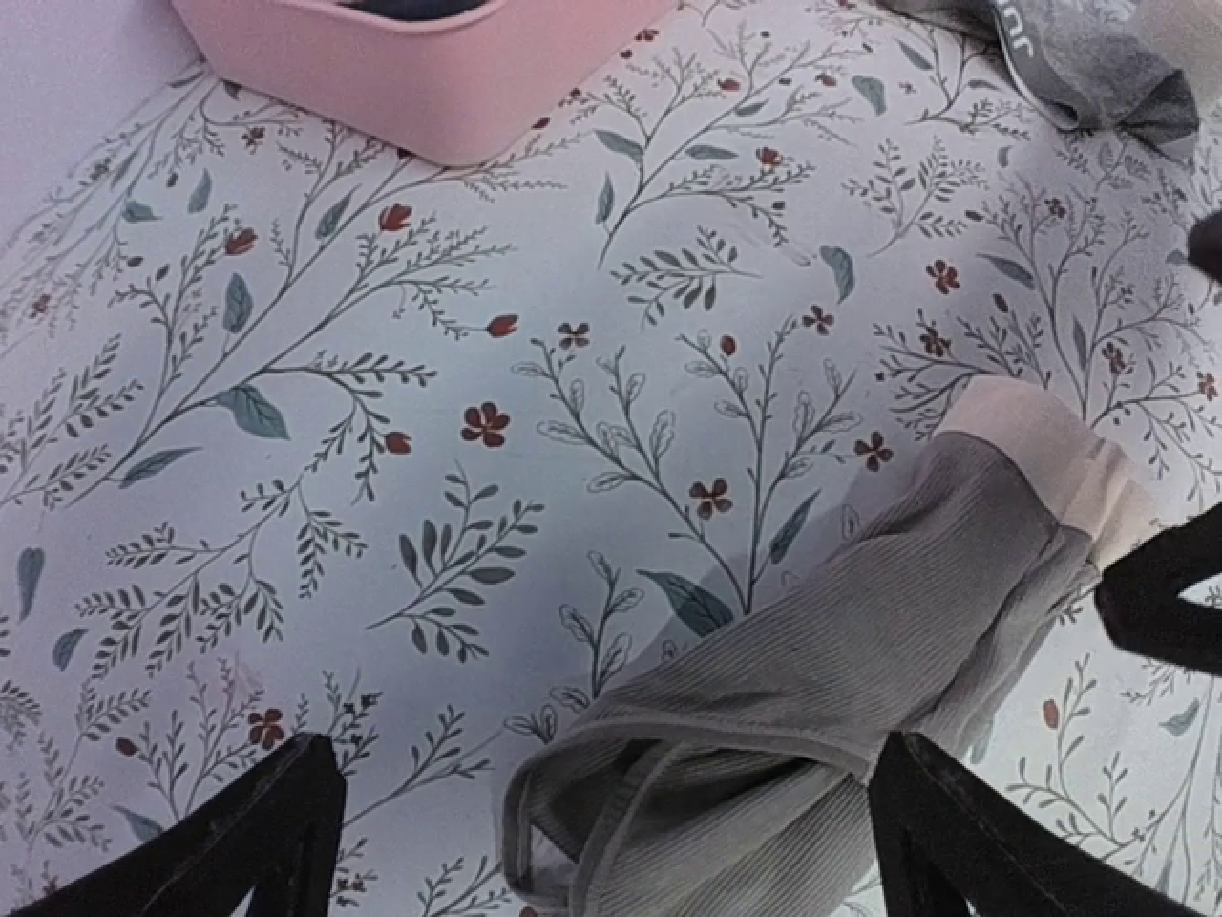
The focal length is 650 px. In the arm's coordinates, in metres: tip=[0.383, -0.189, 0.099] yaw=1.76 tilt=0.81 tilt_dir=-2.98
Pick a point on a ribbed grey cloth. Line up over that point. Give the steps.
Ribbed grey cloth: at (701, 793)
Going straight down, the gripper lands at: (602, 739)
Gap right in the picture ≈ 0.028 m
Gap up in the picture ≈ -0.017 m
Picture right, in the arm's axes = (cos(yaw), sin(yaw)) = (cos(1.76), sin(1.76)) = (-0.188, 0.982)
Picture up, in the arm's axes = (-sin(yaw), cos(yaw)) = (-0.982, -0.188)
Move = gap right × picture right + gap up × picture up = 0.028 × (-0.188, 0.982) + (-0.017) × (-0.982, -0.188) = (0.011, 0.031) m
Target = tip + move = (0.383, -0.189) + (0.011, 0.031) = (0.394, -0.158) m
Length of the move = √(0.011² + 0.031²) = 0.033 m
Lined up before the move (within 0.02 m)? 0.033 ≥ 0.02, so no
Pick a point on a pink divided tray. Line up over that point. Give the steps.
Pink divided tray: at (455, 86)
Going straight down, the gripper lands at: (602, 739)
Gap right in the picture ≈ -0.055 m
Gap up in the picture ≈ 0.215 m
Picture right, in the arm's axes = (cos(yaw), sin(yaw)) = (cos(1.76), sin(1.76)) = (-0.188, 0.982)
Picture up, in the arm's axes = (-sin(yaw), cos(yaw)) = (-0.982, -0.188)
Move = gap right × picture right + gap up × picture up = -0.055 × (-0.188, 0.982) + 0.215 × (-0.982, -0.188) = (-0.201, -0.094) m
Target = tip + move = (0.383, -0.189) + (-0.201, -0.094) = (0.182, -0.283) m
Length of the move = √((-0.201)² + (-0.094)²) = 0.222 m
Lined up before the move (within 0.02 m)? 0.222 ≥ 0.02, so no
